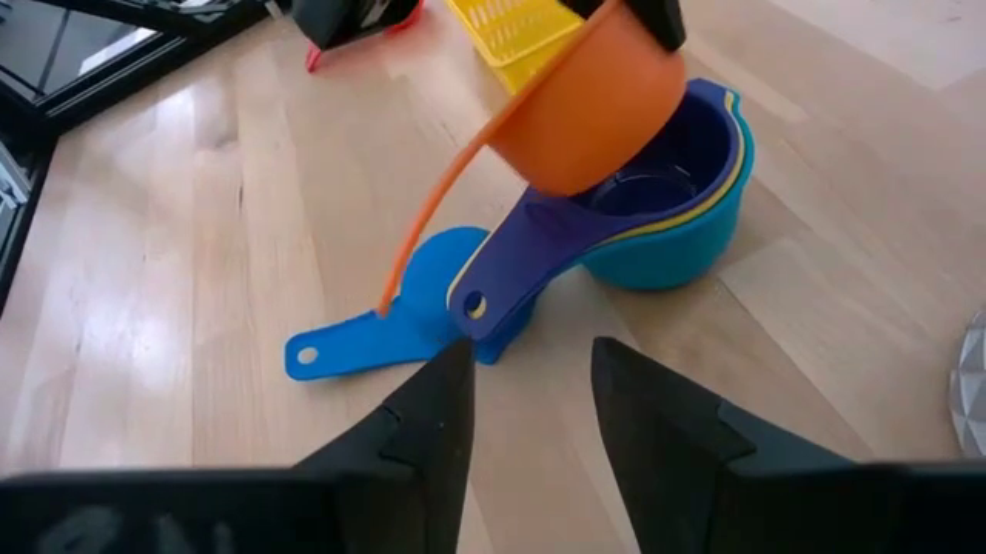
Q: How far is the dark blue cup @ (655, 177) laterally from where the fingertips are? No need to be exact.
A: right by 3 inches
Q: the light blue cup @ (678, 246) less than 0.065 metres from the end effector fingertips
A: no
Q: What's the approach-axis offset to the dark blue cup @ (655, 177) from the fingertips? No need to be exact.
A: ~6 inches
